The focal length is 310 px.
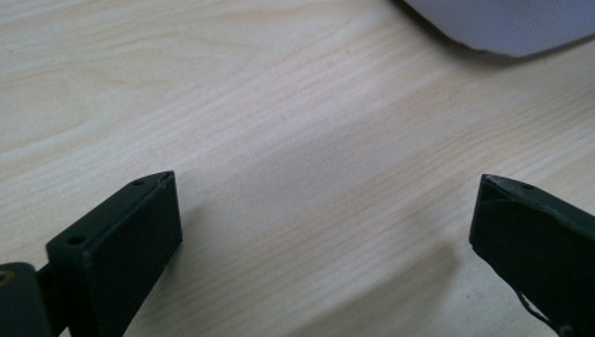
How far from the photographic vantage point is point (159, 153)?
11.1 cm

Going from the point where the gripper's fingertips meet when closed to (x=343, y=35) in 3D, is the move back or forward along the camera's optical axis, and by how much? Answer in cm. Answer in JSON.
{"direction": "forward", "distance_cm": 2.4}

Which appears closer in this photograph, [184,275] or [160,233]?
[160,233]

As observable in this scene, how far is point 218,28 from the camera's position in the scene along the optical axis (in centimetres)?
13.4

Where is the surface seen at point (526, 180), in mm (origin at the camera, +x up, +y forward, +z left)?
(-5, 118, -90)

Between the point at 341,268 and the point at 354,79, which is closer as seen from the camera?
the point at 341,268

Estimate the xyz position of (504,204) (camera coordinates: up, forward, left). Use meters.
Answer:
(-0.009, 0.077, -0.052)

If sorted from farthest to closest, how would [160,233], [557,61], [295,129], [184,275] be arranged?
[557,61] → [295,129] → [184,275] → [160,233]

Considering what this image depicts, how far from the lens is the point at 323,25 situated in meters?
0.139

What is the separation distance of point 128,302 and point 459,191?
0.111m

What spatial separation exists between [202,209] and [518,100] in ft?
0.456

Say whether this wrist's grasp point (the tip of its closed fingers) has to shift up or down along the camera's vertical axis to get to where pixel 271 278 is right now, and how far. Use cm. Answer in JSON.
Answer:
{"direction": "down", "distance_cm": 2.8}

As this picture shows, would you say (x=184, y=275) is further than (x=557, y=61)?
No

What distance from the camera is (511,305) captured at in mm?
101

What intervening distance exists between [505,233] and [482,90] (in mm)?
80

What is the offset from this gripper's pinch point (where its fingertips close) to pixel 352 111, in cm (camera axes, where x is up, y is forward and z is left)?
(3.1, 1.0, -1.3)

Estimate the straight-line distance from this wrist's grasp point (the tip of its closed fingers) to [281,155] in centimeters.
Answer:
2.0

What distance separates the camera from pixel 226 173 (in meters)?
0.110

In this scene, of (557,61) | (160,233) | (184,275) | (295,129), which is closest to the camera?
(160,233)

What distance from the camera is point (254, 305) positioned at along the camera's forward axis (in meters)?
0.096

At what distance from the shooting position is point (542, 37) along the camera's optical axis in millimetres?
135

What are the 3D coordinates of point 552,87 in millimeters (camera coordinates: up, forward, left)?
(36, 136, -114)

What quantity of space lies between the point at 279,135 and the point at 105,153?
0.209 feet

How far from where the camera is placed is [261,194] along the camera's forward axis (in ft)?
0.356

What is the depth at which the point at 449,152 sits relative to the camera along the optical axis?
120 millimetres
